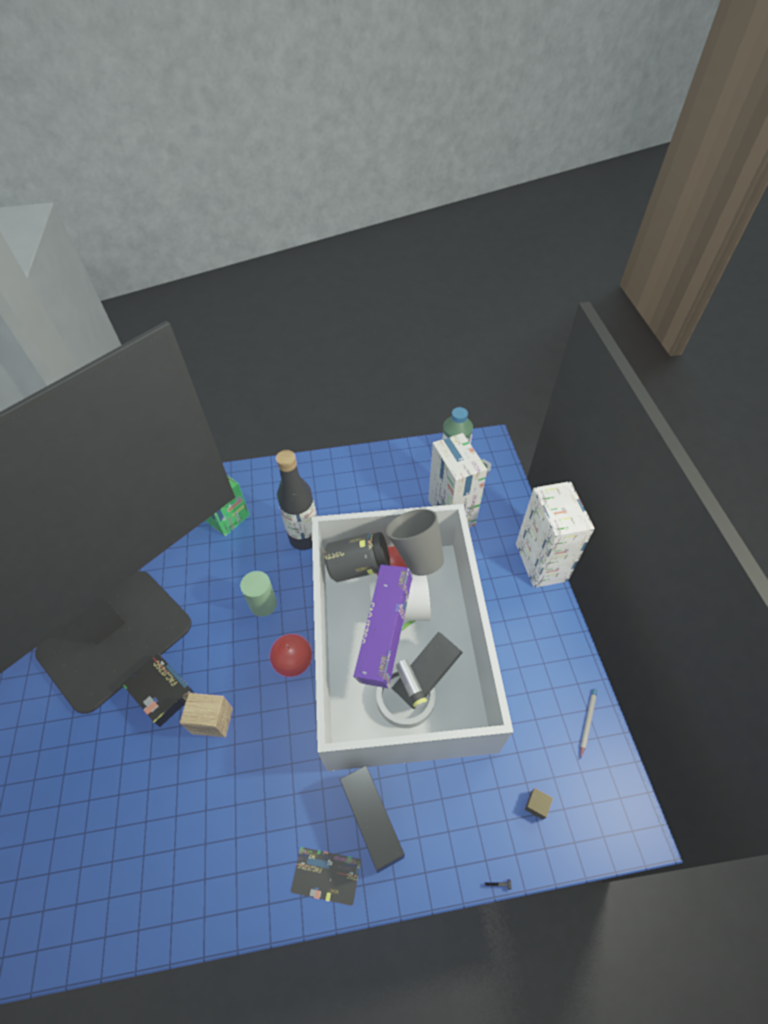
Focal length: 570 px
Input: Estimate the camera's range to the bottle at (295,502).
A) 95.3 cm
B) 149.7 cm
C) 235.1 cm
Output: A)
Input: Tell me the distance from the camera to the box at (158,690).
A) 41.5 cm
B) 88.8 cm
C) 19.4 cm
D) 190.1 cm
Output: B)
Input: distance from camera to the cylinder at (259,593)?
A) 61.3 cm
B) 93.2 cm
Output: B)
Input: The cup at (421,546) is how far from the box at (158,690)?
A) 29.2 cm
B) 11.3 cm
C) 18.2 cm
D) 46.9 cm
Output: D)
Input: camera-to-spot at (400,386) minus camera-to-spot at (343,721)?
A) 146.7 cm
B) 56.5 cm
C) 91.0 cm
Output: A)
Input: How far is the spot at (329,945) from where the picture was taken?
A) 127.8 cm
B) 197.7 cm
Output: A)
